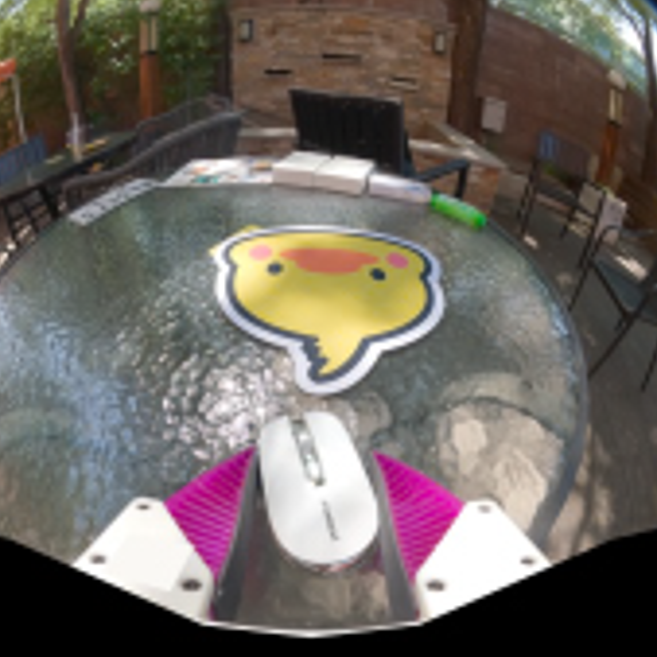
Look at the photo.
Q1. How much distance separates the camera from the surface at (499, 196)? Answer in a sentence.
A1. The surface at (499, 196) has a depth from the camera of 2.84 metres.

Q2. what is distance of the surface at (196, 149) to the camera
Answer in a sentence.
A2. Relative to the camera, the surface at (196, 149) sits at a depth of 0.78 metres.

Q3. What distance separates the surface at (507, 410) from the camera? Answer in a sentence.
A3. From the lens, the surface at (507, 410) is about 0.23 metres away.

